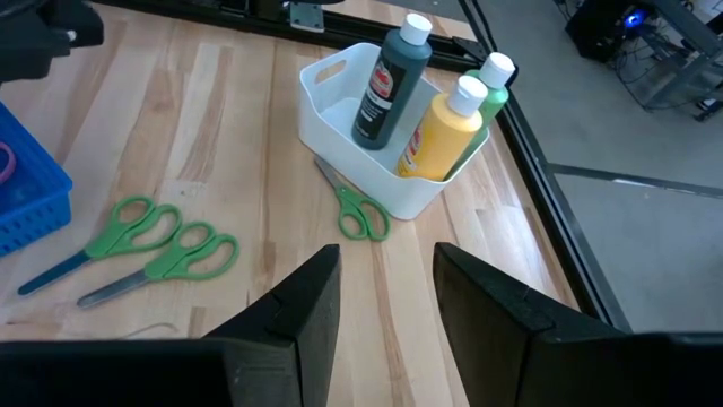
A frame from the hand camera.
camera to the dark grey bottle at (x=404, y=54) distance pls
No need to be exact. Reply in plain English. Approximately 36 cm.
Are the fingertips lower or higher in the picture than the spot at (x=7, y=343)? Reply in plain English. The fingertips are higher in the picture.
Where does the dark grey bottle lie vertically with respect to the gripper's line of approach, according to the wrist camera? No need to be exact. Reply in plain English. The dark grey bottle is 7 cm up.
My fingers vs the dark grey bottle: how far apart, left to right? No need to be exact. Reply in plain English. Maybe 3 cm right.
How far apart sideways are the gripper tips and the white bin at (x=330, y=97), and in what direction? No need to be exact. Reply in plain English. It comes to 5 cm left.
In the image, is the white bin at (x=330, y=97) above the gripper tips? Yes.
